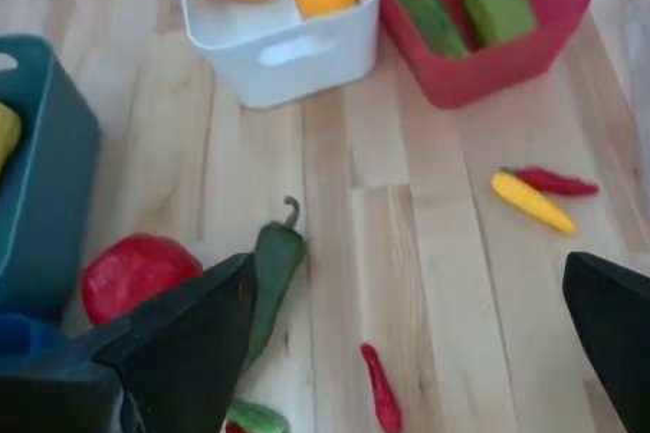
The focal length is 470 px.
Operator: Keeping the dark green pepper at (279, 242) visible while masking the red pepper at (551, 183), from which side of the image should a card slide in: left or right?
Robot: right
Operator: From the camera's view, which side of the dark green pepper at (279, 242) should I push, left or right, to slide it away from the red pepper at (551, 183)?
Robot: right
